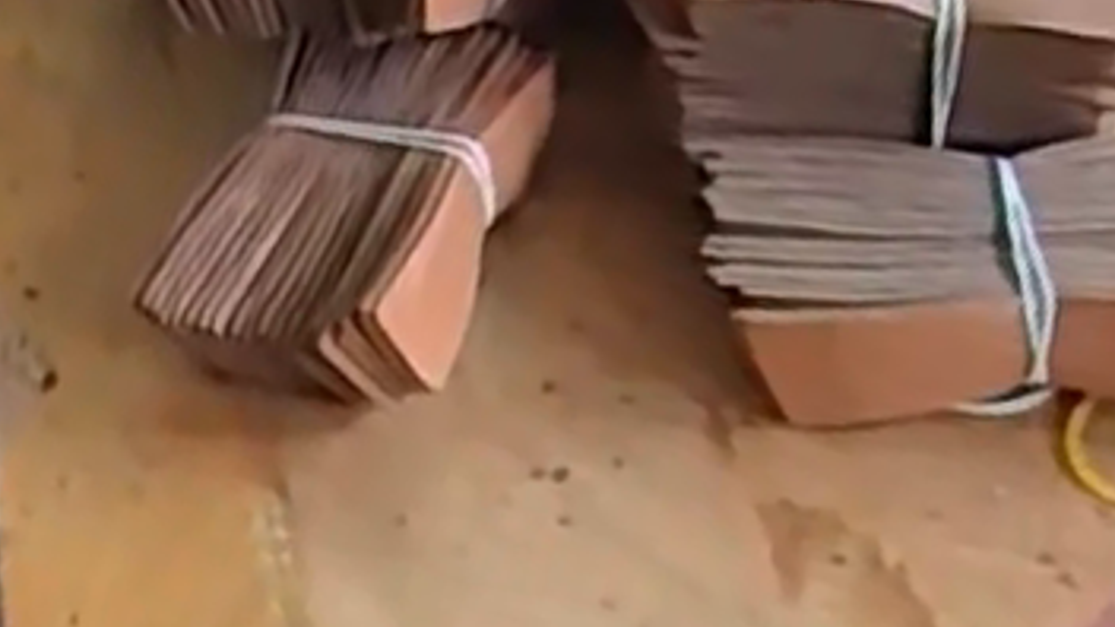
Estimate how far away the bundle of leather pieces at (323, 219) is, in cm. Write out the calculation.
Edge pixels: (489, 29), (336, 404)
Actual span ~ 10.5 cm
Apparent span = sqrt((489 - 336)**2 + (404 - 29)**2) = 405 px
Focal length ~ 2100 px
Depth = focal length * actual span / apparent span = 2100 * 10.5 / 405 = 54.4 cm
